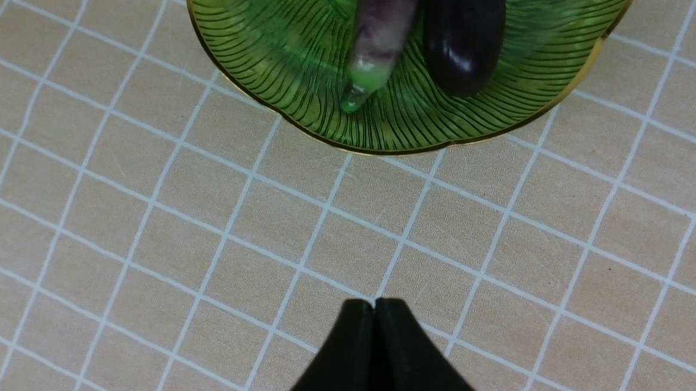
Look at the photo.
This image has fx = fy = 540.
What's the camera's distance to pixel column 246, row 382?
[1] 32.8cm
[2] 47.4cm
1
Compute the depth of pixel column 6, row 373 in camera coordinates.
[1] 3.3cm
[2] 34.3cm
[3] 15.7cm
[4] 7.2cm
2
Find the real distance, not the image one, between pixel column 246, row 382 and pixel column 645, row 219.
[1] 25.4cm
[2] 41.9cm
1
